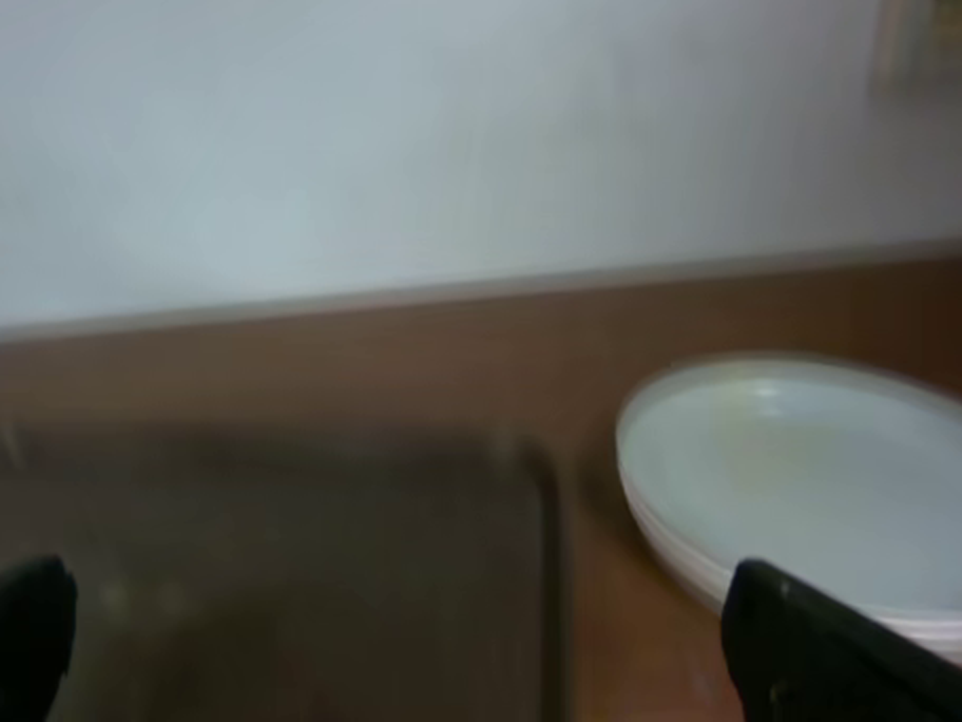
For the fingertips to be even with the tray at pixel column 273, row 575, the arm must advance 19.3 cm.
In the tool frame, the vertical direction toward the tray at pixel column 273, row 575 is down.
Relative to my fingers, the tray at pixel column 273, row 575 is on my left.
